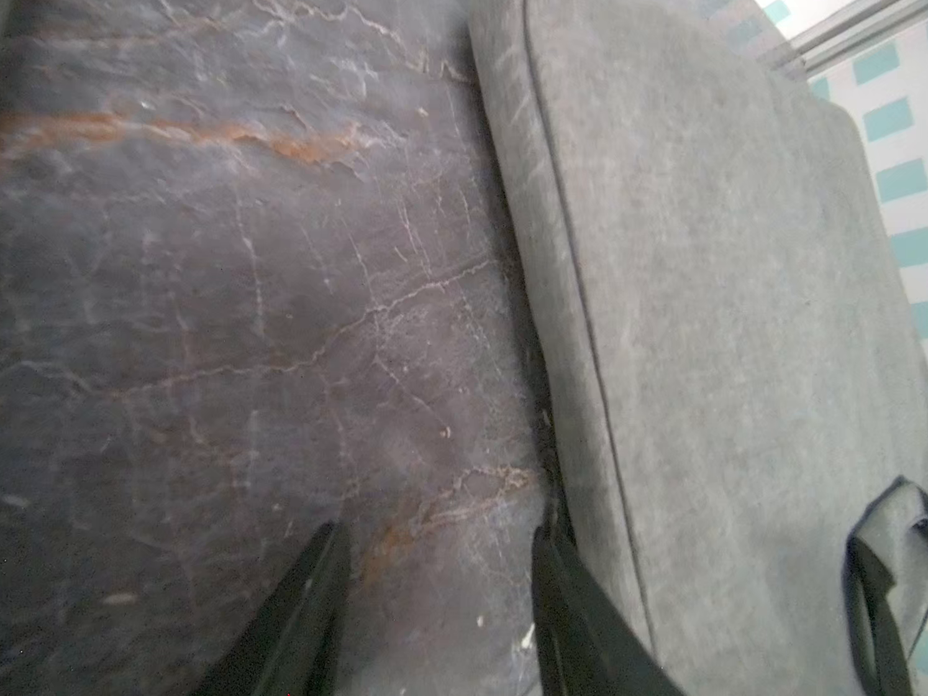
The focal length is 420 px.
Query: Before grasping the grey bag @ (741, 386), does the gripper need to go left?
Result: No.
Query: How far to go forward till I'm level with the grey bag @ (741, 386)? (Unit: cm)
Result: About 6 cm.
